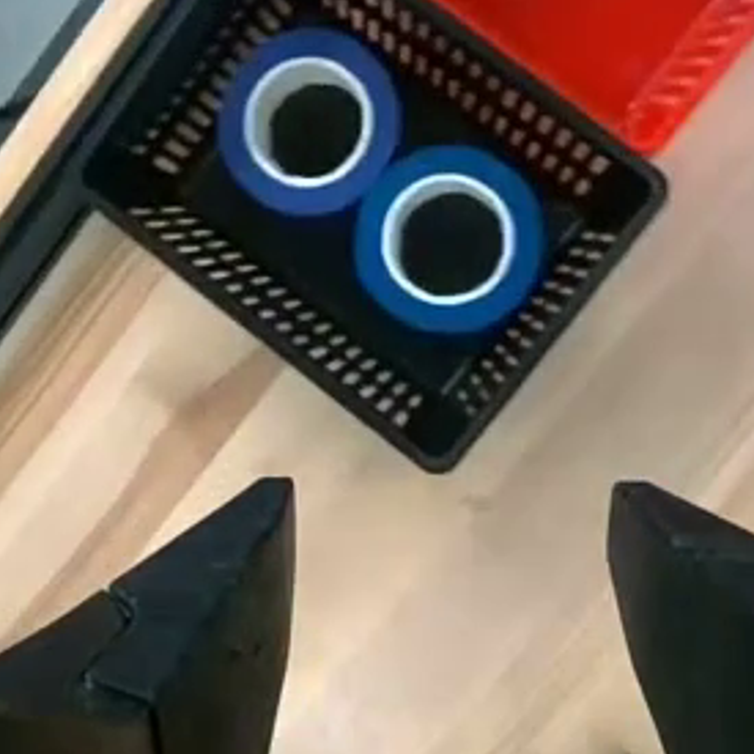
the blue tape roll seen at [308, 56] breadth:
6.2 centimetres
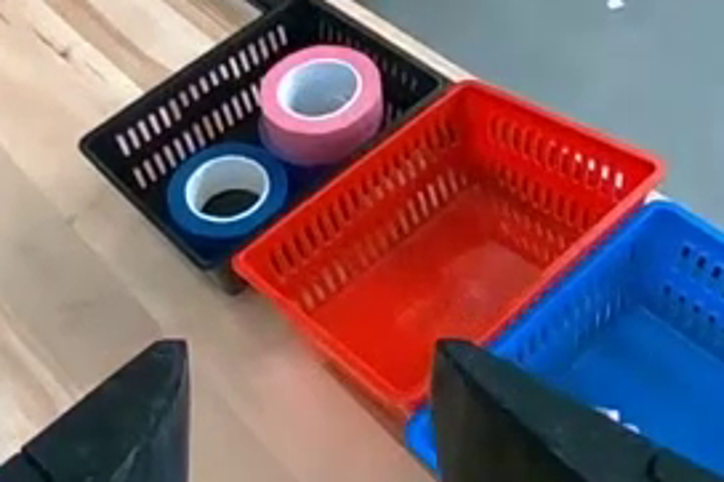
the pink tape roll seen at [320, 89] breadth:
6.0 centimetres
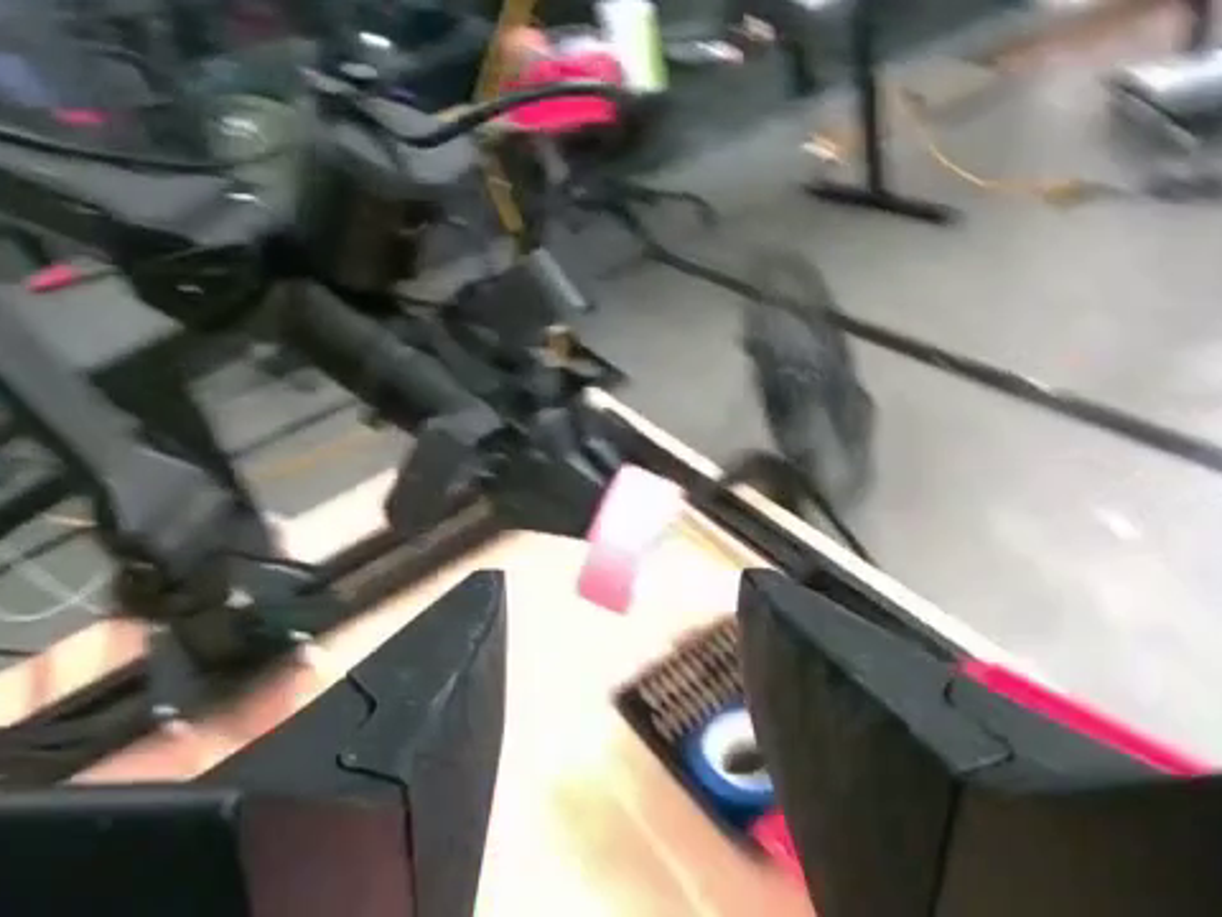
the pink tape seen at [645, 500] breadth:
3.0 centimetres
